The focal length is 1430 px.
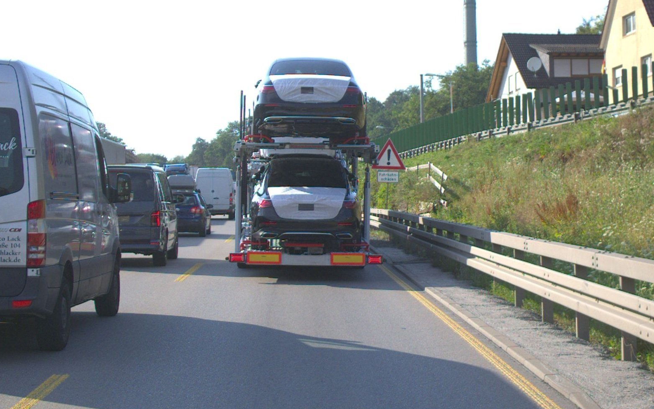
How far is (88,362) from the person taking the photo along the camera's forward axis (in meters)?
12.4

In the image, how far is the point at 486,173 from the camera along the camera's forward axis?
51.7 metres

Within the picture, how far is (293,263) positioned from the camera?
909 inches

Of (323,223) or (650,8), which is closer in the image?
(323,223)

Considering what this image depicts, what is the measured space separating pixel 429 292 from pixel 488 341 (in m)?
6.49

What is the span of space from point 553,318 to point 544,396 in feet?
19.8

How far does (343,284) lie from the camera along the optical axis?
75.4ft

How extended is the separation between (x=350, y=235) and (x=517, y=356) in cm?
987

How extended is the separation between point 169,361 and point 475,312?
18.3 feet

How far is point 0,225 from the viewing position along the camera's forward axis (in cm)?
1149

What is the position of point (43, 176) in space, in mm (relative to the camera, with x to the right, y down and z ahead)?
(-2370, -231, 11914)

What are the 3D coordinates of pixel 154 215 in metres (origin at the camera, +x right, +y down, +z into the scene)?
(-3.26, 0.21, 26.99)

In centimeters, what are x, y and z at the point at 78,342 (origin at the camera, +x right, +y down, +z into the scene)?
(-244, 135, 1399)

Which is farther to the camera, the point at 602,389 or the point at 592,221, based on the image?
the point at 592,221

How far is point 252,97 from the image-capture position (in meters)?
27.5

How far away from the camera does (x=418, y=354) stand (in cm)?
1333

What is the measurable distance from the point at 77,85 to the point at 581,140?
38855 mm

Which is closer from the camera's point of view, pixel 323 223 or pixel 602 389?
pixel 602 389

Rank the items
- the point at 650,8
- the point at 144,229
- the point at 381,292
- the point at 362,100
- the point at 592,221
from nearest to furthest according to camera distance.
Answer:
the point at 381,292, the point at 362,100, the point at 144,229, the point at 592,221, the point at 650,8

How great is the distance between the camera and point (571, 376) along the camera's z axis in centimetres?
1131

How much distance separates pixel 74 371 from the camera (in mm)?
11925

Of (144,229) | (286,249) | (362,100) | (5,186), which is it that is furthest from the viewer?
(144,229)

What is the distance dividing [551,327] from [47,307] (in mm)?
6017
